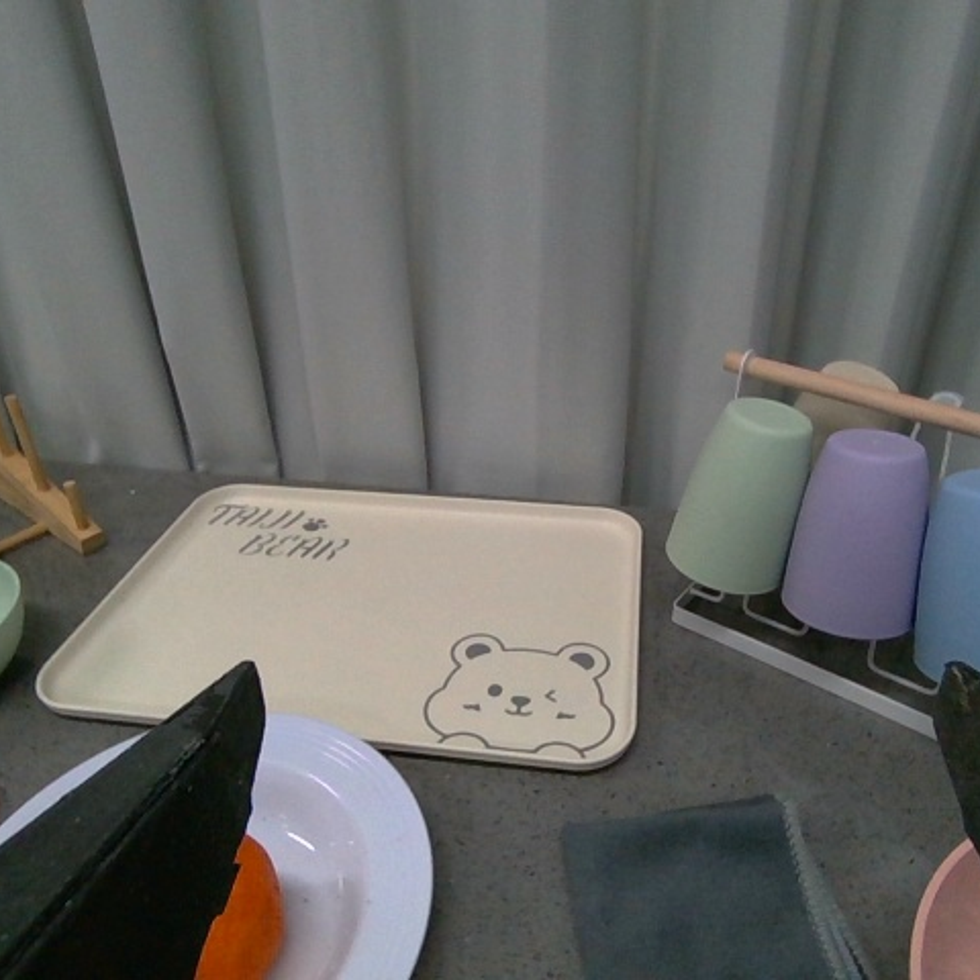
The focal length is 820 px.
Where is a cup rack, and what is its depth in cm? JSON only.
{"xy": [880, 678], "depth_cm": 51.2}
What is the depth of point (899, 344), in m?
0.632
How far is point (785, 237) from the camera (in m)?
0.618
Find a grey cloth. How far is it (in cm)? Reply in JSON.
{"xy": [695, 893], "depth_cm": 38.8}
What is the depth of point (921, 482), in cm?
44.8
